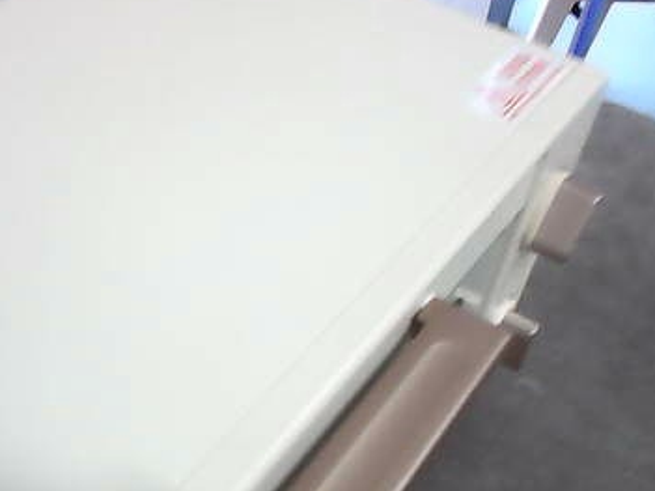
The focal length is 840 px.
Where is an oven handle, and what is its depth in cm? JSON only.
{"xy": [402, 426], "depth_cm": 22.3}
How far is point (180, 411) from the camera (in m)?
0.203
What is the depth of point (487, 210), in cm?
26.8
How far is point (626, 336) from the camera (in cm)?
52.7
